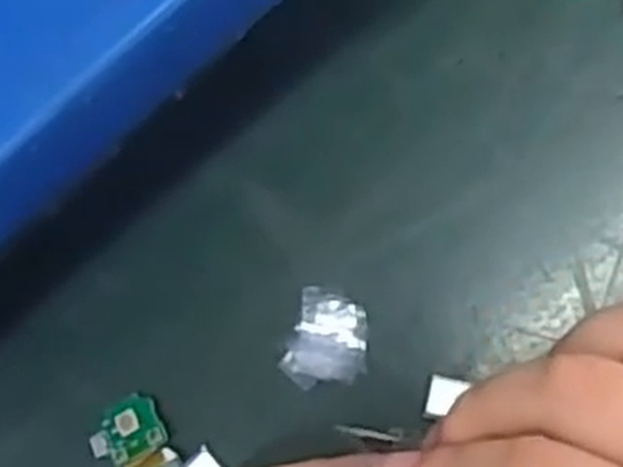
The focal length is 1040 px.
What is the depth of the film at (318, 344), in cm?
34.2
